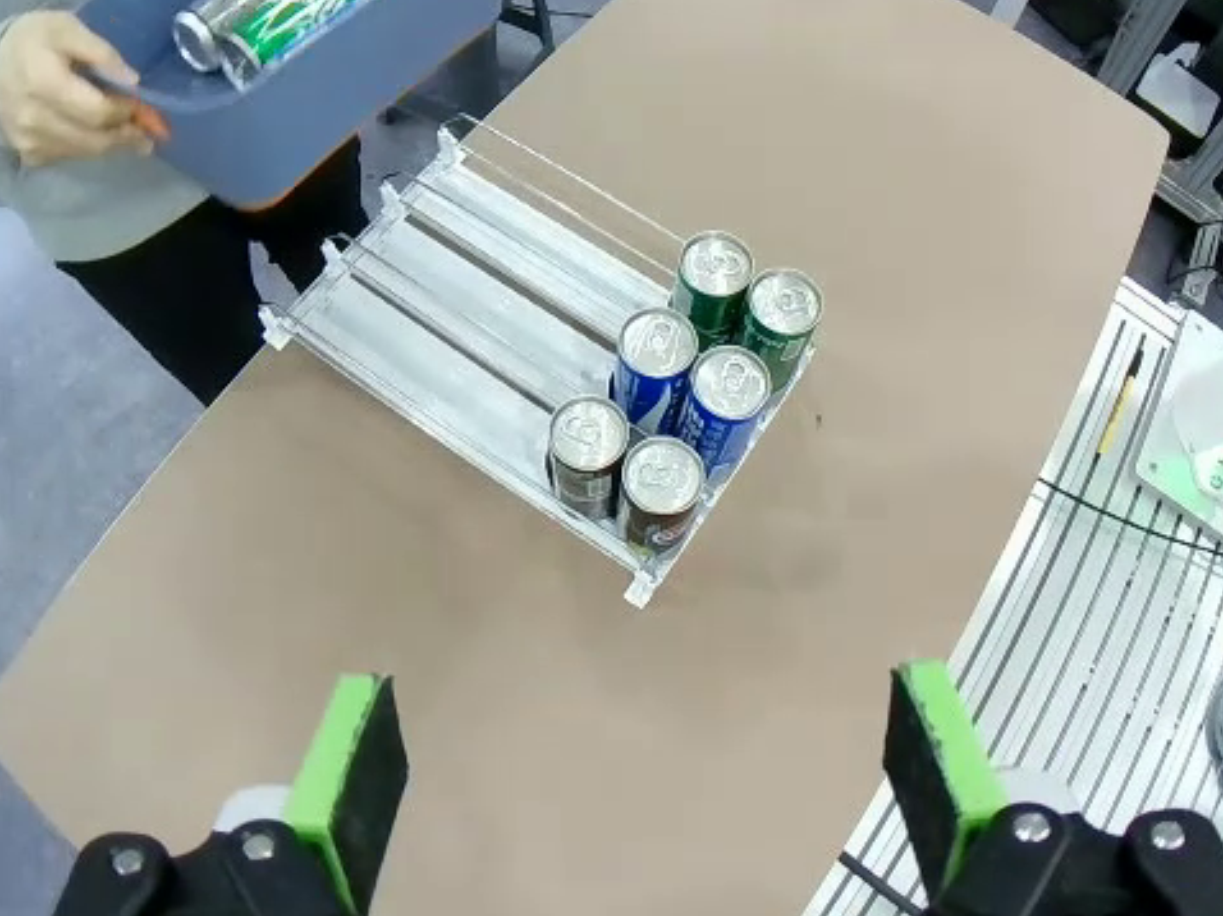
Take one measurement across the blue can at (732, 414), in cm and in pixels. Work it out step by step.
Real span ≈ 4.7 cm
Opposite edges: (689, 400), (756, 422)
Apparent span = √((756 - 689)² + (422 - 400)²) = 71 px
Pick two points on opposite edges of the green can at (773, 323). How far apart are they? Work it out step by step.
Real span ≈ 4.4 cm
Opposite edges: (748, 311), (808, 340)
Apparent span = √((808 - 748)² + (340 - 311)²) = 67 px
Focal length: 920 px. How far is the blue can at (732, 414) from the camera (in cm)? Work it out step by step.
Depth = focal length · real span / apparent span = 920 · 4.7 / 71 = 60.9 cm
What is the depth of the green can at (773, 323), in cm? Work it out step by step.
Depth = focal length · real span / apparent span = 920 · 4.4 / 67 = 60.4 cm
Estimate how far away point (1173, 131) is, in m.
1.82
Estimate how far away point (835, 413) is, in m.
0.74
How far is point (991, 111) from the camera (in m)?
0.90
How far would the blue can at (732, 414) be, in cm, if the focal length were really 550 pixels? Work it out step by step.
Depth = focal length · real span / apparent span = 550 · 4.7 / 71 = 36.4 cm
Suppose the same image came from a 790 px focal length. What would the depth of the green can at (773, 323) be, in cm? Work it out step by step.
Depth = focal length · real span / apparent span = 790 · 4.4 / 67 = 51.9 cm
